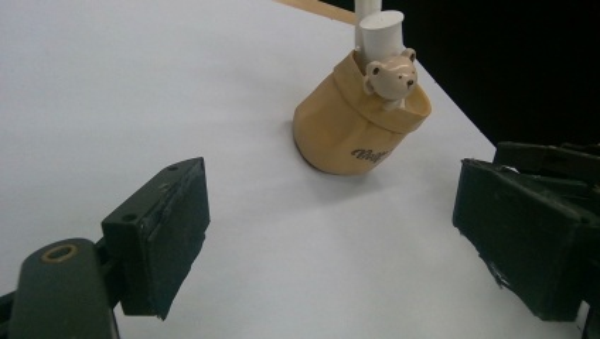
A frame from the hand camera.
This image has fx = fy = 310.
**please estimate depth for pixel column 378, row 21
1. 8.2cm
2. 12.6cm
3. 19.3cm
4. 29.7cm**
3

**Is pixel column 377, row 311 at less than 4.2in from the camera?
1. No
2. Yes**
1

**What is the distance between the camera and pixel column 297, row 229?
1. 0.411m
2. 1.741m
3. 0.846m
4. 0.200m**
4

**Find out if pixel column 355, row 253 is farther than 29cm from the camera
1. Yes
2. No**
2

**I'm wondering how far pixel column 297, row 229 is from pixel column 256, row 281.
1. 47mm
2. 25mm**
1

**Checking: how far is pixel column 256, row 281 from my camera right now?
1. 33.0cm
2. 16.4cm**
2

